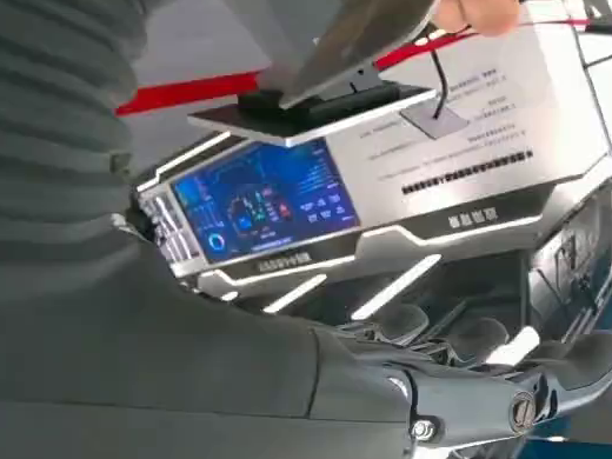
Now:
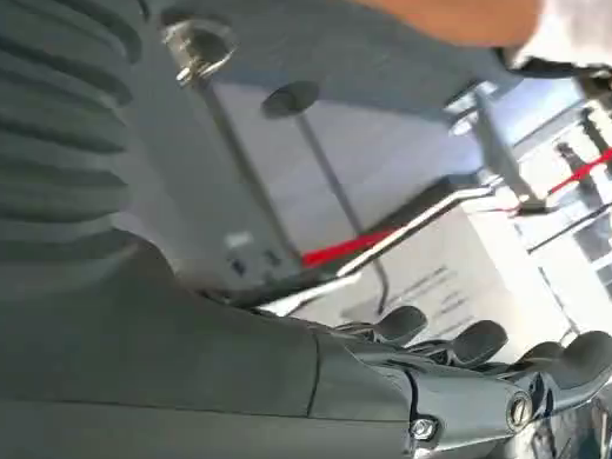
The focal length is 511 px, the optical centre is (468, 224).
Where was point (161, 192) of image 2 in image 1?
out of view
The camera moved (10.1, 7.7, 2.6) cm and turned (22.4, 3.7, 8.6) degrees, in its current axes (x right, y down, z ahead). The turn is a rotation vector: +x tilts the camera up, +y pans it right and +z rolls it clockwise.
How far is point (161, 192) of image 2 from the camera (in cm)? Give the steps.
Same point in image 1: out of view, so can't triangulate
Estimated depth ≈ 110.4 cm
